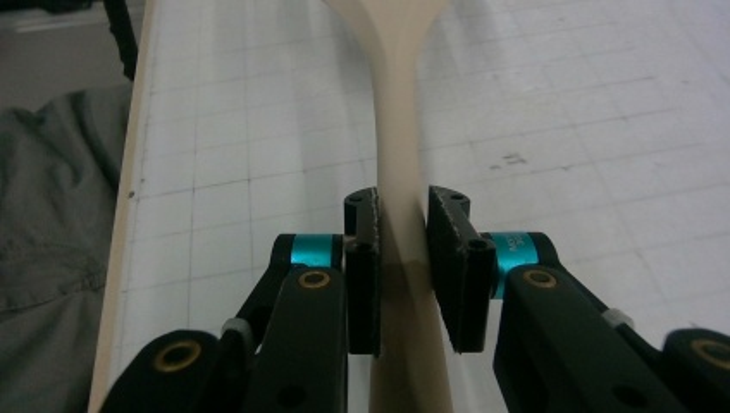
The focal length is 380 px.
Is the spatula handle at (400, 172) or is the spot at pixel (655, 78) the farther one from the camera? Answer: I'd go with the spot at pixel (655, 78).
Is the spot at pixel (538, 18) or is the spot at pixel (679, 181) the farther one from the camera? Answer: I'd go with the spot at pixel (538, 18).
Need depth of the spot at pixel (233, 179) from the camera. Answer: The depth is 0.159 m.
